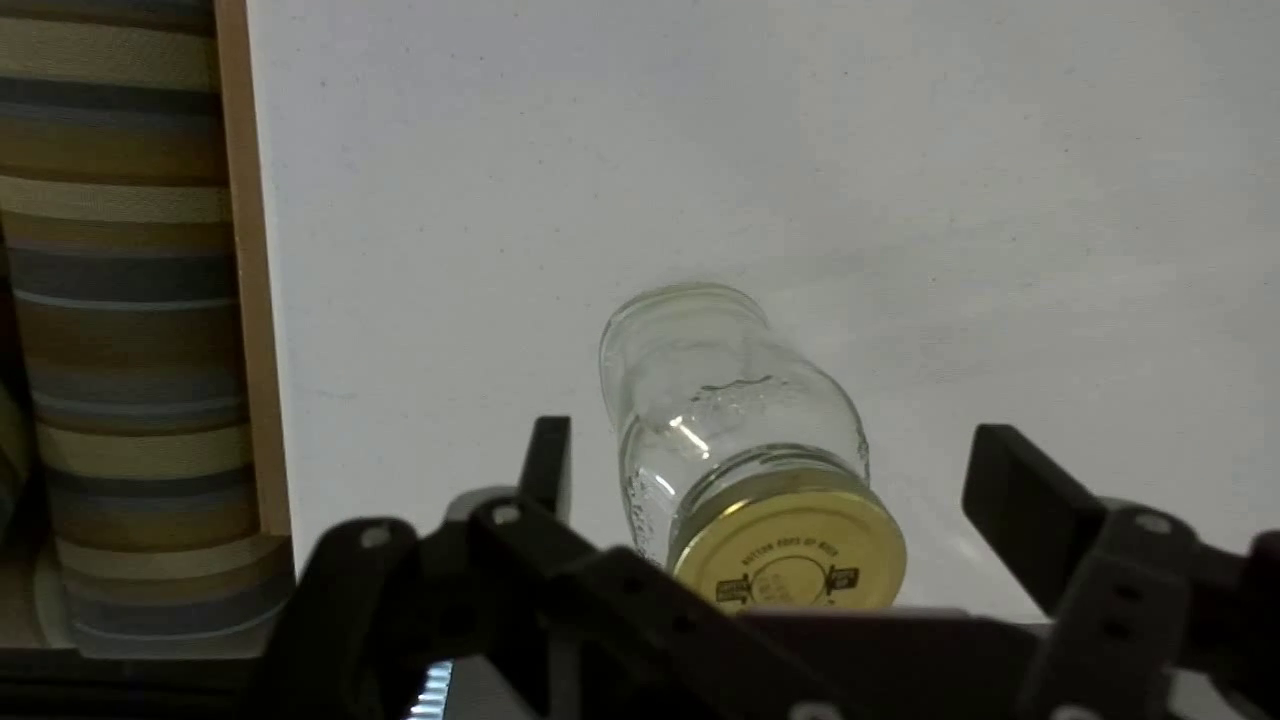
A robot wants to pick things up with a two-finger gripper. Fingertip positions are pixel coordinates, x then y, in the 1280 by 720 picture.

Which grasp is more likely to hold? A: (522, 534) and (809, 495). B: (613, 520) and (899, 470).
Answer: B

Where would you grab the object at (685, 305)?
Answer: [[637, 571], [864, 405]]

